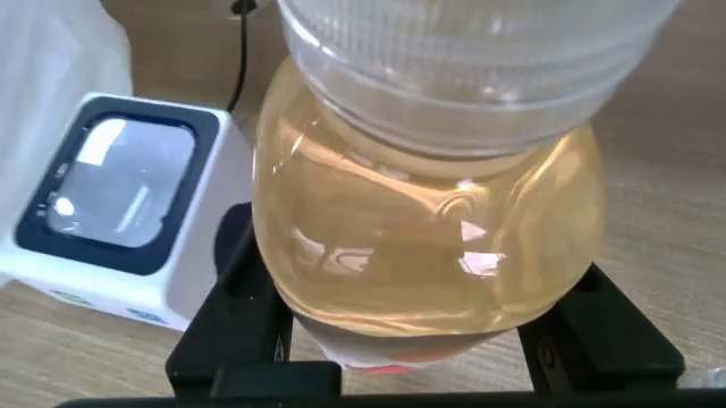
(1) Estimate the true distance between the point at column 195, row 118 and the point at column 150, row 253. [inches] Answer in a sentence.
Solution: The distance separating the point at column 195, row 118 and the point at column 150, row 253 is roughly 3.2 inches.
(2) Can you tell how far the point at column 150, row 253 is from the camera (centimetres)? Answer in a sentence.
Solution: From the viewpoint of this photo, the point at column 150, row 253 is 18.2 centimetres away.
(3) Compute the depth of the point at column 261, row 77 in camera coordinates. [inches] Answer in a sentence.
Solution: The point at column 261, row 77 appears at a camera distance of 12.1 inches.
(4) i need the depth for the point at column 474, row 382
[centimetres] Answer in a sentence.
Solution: From where the picture was taken, the point at column 474, row 382 is about 20.2 centimetres away.
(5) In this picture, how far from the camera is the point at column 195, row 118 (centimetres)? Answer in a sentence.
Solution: The distance from the camera to the point at column 195, row 118 is 21.5 centimetres.
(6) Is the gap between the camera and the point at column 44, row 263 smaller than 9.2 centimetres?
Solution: no
